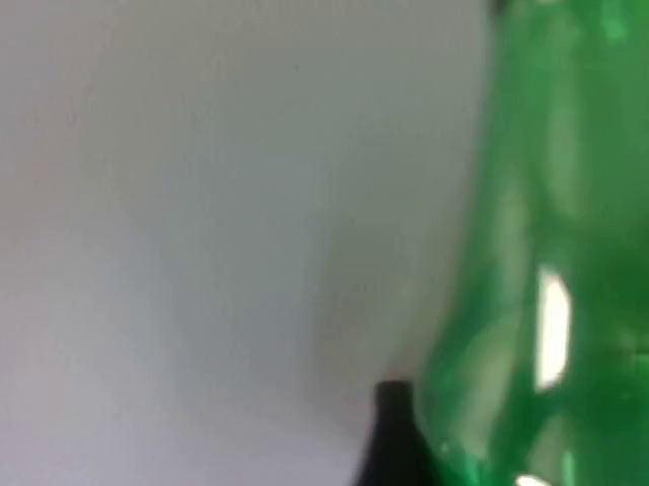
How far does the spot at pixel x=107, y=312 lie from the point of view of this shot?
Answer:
About 114 millimeters
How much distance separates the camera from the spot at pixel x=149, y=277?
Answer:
About 112 millimeters
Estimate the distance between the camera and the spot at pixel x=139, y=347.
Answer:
About 116 millimeters
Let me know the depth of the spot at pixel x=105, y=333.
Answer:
About 115 millimeters
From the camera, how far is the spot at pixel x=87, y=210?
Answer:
About 109 millimeters
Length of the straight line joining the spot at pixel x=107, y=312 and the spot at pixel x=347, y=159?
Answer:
About 52 millimeters
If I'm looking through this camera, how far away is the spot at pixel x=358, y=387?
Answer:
About 118 millimeters
